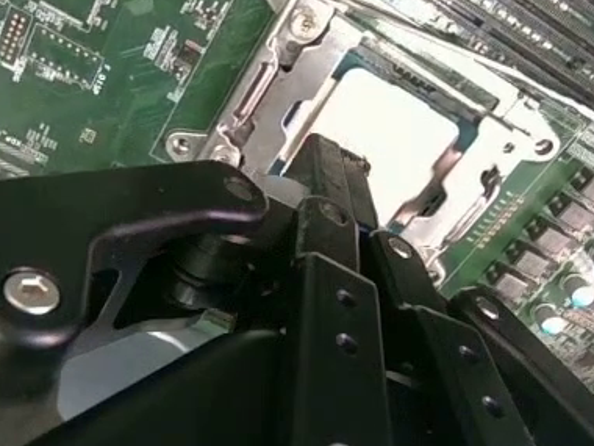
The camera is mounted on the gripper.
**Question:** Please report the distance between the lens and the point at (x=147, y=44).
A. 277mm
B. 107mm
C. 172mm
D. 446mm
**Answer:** C

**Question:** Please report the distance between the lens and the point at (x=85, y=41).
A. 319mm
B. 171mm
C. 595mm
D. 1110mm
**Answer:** B

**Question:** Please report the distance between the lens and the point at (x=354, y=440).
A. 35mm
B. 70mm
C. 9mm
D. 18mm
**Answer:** B

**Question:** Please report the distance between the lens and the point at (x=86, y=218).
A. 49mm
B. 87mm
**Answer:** B

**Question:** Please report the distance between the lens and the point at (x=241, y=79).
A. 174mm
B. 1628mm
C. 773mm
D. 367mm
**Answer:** A

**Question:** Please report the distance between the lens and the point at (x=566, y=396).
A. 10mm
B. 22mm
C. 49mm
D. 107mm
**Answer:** D

